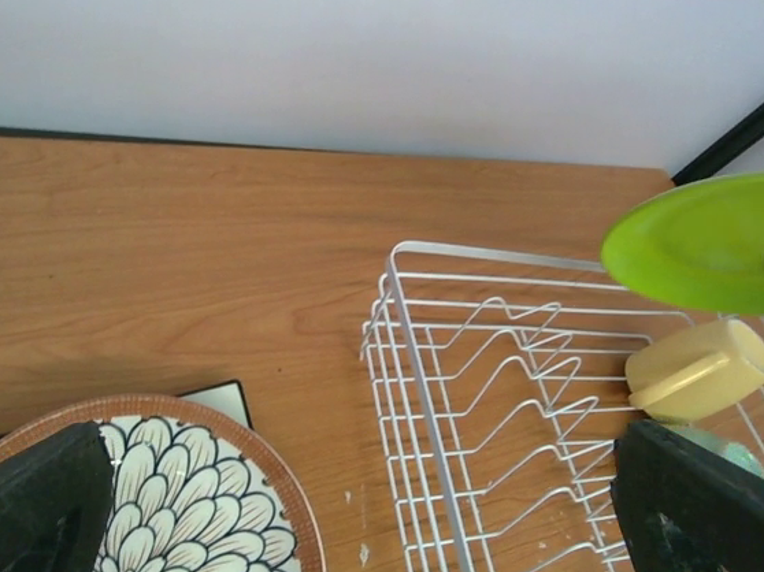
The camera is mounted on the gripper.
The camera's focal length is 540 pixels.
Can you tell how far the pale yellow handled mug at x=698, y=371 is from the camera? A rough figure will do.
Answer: 47 centimetres
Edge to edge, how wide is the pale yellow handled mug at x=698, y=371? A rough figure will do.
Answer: 8 centimetres
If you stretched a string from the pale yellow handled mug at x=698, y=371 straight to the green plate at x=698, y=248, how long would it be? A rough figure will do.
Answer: 23 centimetres
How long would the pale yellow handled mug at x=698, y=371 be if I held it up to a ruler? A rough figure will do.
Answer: 13 centimetres
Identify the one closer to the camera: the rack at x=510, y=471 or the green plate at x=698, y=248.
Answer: the green plate
